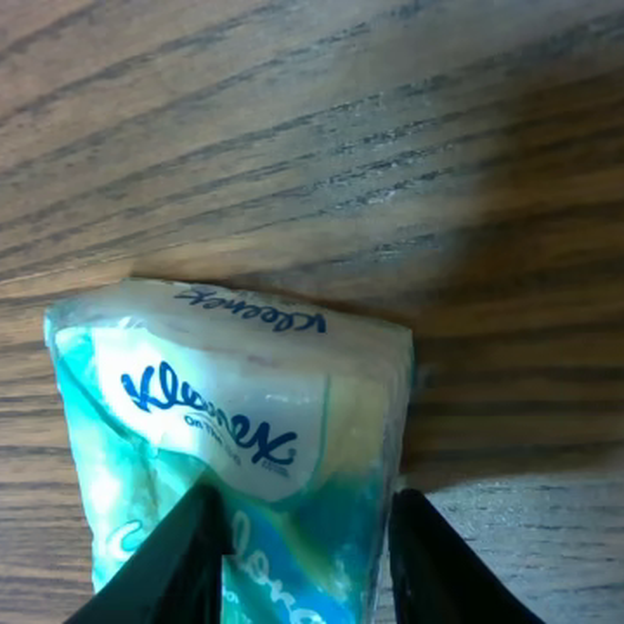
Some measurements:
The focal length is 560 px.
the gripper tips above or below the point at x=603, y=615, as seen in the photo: above
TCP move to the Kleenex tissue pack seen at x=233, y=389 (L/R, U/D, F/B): left 12 mm, up 28 mm, back 4 mm
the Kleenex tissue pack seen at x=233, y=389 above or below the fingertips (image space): above
